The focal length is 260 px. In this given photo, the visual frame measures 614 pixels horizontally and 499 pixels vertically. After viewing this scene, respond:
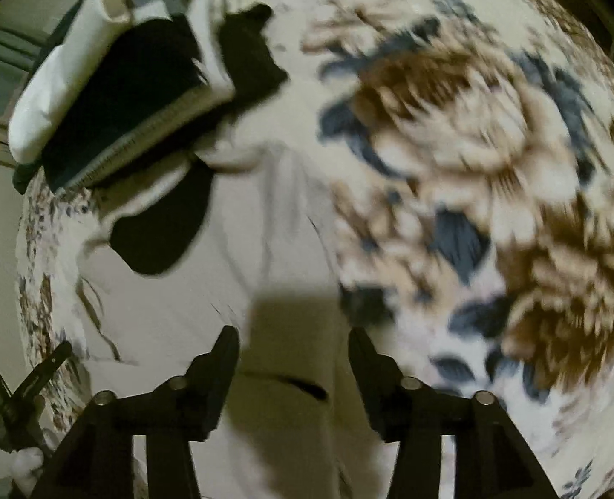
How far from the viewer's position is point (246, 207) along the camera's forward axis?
0.229 meters

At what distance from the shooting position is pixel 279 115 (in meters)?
0.239

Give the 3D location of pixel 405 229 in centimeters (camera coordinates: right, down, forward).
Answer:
(7.2, -1.5, 18.3)

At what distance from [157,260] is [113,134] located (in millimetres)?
149

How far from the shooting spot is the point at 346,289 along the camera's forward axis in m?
0.192

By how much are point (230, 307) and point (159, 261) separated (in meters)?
0.108

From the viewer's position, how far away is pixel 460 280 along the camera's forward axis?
6.43 inches

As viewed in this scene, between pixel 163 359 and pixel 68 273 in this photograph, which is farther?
pixel 68 273

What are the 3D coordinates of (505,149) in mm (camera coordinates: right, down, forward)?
(163, -85, 159)

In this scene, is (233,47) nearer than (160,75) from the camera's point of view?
No

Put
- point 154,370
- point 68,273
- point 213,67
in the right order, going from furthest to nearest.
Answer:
point 68,273, point 154,370, point 213,67

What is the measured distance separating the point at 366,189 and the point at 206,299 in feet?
0.576

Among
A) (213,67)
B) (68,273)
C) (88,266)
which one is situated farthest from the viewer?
(68,273)

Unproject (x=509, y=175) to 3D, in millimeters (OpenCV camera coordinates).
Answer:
(161, -61, 156)

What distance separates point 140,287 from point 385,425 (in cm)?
30.7

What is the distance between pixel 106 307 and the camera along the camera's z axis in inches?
11.29

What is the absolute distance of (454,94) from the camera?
0.582 ft

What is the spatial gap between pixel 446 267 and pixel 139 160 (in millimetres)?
368

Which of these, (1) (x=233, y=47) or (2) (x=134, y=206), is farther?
(2) (x=134, y=206)

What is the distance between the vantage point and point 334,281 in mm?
177

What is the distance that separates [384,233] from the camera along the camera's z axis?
0.188 meters

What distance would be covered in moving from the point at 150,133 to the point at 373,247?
0.813 ft

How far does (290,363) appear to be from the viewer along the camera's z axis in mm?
169
